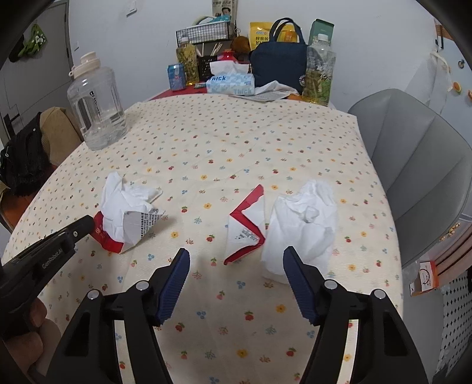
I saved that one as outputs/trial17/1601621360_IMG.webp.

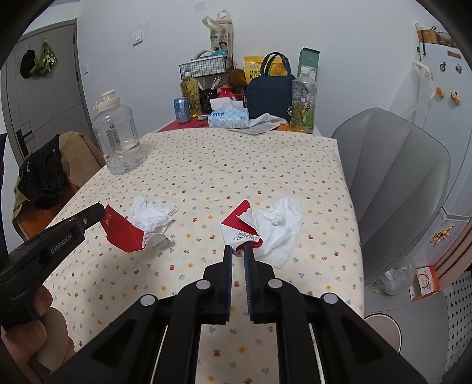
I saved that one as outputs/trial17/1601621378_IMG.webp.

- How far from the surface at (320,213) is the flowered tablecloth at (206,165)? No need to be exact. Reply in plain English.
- Around 27 cm, point to point.
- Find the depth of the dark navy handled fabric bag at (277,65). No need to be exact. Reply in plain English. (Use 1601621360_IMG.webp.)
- The depth is 45 cm.
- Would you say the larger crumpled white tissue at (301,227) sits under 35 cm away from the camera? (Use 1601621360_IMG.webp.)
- Yep.
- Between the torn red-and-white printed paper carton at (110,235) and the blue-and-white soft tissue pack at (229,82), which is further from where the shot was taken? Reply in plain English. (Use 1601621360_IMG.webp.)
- My answer is the blue-and-white soft tissue pack.
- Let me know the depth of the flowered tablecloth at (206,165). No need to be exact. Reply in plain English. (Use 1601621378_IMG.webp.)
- The camera is 41 cm from the flowered tablecloth at (206,165).
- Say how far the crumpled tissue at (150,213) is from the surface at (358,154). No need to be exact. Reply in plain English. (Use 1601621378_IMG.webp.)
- They're about 65 cm apart.
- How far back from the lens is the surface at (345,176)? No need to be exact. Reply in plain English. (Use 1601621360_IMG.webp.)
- It's about 23 cm away.
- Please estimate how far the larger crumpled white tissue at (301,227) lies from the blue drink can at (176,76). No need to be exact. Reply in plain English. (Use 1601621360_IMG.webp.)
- Roughly 67 cm in a straight line.
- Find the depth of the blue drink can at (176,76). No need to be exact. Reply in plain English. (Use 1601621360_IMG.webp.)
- That's 53 cm.
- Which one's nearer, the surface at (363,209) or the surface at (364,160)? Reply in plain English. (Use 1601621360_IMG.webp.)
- The surface at (363,209) is nearer the lens.
